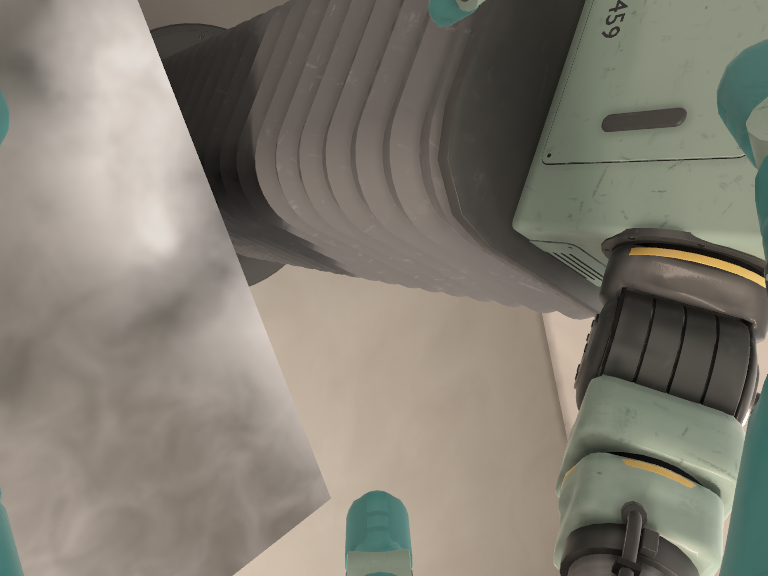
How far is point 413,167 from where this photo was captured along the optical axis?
50.1 centimetres

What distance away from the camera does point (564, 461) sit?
391 mm

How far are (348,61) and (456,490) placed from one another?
1.924 metres

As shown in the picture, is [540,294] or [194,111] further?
[194,111]

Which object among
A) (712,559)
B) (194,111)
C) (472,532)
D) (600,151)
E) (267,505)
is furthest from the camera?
(472,532)

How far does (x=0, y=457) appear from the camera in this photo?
1.687ft

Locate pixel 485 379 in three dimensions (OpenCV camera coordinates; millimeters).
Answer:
(372, 335, 2282)

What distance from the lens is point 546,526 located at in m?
2.649

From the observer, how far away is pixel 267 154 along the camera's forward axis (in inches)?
26.90

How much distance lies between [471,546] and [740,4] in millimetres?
2259

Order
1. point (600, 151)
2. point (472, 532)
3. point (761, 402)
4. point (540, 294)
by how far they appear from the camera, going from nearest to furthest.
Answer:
point (761, 402) → point (600, 151) → point (540, 294) → point (472, 532)

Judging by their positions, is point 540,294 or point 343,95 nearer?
point 343,95

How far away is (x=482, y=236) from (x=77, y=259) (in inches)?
13.47

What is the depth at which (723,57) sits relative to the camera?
0.415 metres

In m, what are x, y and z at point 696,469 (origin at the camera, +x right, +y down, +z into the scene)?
(0.170, 0.099, 0.339)

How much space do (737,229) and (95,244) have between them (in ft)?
1.610

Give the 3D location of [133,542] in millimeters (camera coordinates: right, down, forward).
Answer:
(-239, 243, 594)

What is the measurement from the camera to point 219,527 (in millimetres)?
649

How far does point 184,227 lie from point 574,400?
2223 mm

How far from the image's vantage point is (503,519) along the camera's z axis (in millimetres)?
2455

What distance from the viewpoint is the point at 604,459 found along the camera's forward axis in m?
0.348

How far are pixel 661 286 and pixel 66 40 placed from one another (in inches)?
19.56

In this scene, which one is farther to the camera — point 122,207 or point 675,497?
point 122,207
